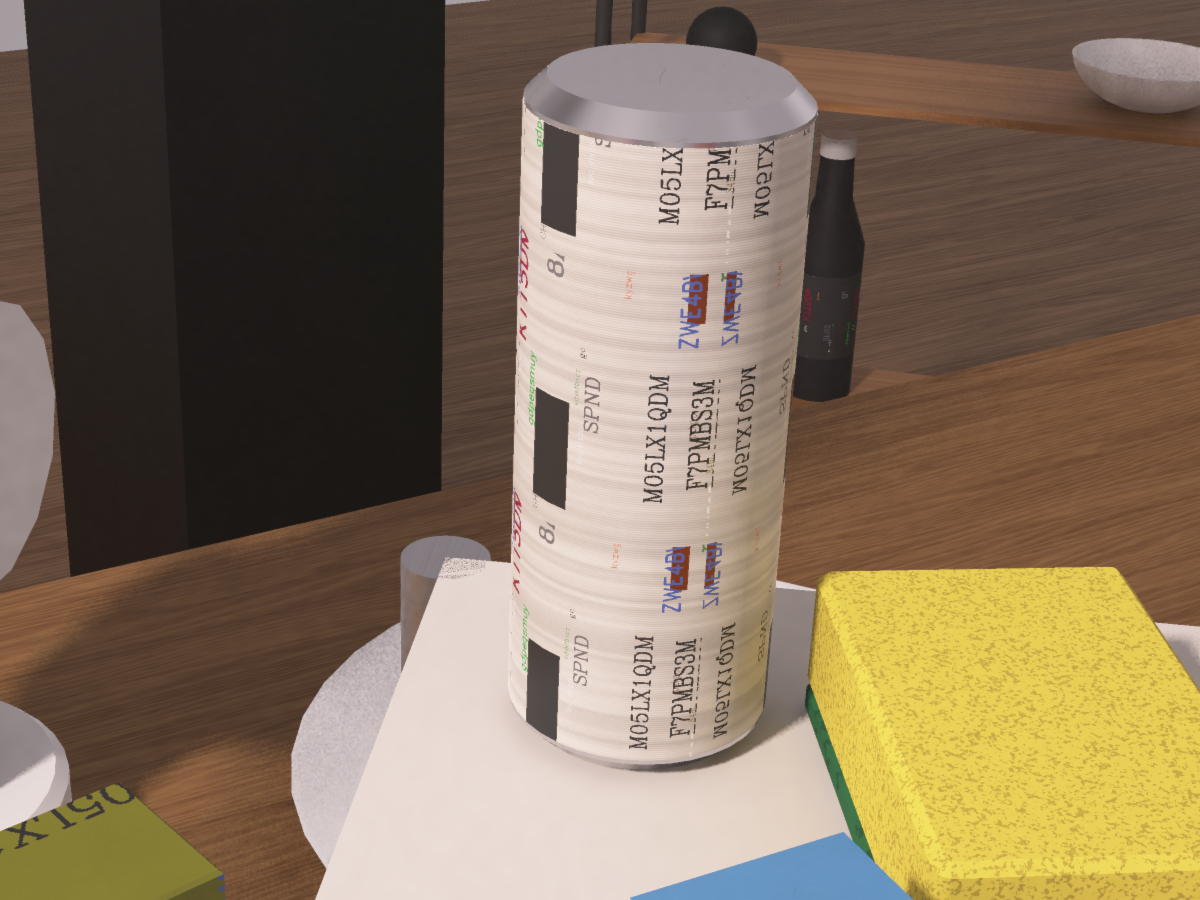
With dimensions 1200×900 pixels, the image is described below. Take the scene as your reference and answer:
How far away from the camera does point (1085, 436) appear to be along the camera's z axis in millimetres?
1025

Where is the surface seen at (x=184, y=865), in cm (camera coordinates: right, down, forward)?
(-7.5, 7.5, 37.3)

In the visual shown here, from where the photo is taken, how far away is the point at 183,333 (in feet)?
6.708

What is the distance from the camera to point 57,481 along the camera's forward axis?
9.395 ft

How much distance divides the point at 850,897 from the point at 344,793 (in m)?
0.411

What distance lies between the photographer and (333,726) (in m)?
0.734

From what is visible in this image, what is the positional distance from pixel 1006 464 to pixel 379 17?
1.187 meters

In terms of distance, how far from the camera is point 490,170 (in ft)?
13.621

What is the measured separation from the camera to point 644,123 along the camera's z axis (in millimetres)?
351

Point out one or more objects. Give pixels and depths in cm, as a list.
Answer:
- can [653, 394]: 37.0 cm

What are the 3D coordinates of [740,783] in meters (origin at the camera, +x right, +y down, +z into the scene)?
(0.028, 0.066, 0.407)

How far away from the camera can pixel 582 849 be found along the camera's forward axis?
0.386 m

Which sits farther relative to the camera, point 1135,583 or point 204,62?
point 204,62

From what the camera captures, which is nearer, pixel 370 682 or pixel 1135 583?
pixel 370 682

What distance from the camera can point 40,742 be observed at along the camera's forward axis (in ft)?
2.268

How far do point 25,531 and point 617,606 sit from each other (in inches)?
12.08

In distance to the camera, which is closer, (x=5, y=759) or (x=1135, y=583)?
(x=5, y=759)

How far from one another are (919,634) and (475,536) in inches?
20.52
